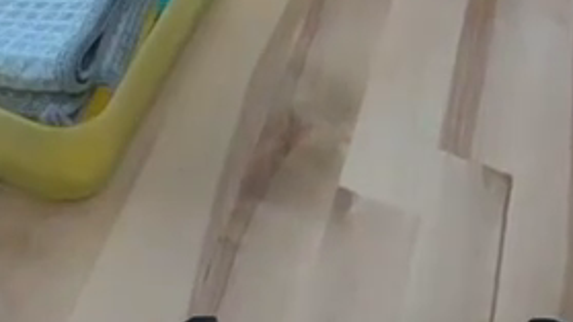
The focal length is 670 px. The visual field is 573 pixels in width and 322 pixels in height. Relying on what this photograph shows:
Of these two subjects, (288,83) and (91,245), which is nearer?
(91,245)

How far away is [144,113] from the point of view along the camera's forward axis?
31.3cm

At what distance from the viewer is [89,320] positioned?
261 mm

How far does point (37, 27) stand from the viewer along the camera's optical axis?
254 mm

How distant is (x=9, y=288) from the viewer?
0.262m

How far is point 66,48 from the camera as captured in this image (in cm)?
24.9

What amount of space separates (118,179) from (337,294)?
0.359ft

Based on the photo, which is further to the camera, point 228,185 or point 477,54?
point 477,54

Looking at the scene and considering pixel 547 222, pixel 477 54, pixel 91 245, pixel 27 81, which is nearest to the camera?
pixel 27 81

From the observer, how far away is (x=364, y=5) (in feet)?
1.277

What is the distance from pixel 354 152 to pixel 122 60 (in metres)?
0.122

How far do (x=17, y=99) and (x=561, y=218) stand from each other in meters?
0.259

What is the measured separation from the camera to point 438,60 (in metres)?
0.378

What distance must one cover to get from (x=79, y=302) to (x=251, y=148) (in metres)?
0.107

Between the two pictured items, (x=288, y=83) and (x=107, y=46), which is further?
(x=288, y=83)

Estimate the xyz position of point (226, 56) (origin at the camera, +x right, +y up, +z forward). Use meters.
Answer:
(-0.030, 0.052, 0.349)

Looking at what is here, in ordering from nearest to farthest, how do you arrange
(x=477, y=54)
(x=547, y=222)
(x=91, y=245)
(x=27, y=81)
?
1. (x=27, y=81)
2. (x=91, y=245)
3. (x=547, y=222)
4. (x=477, y=54)

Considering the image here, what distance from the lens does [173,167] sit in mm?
307

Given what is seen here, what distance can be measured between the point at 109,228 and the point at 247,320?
7.0 centimetres

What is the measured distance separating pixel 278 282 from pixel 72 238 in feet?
0.288

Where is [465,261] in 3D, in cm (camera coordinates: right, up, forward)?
(8.5, -4.8, 30.9)

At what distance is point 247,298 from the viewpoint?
27.9 centimetres

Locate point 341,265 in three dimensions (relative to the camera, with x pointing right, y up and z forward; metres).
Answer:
(0.025, -0.047, 0.296)
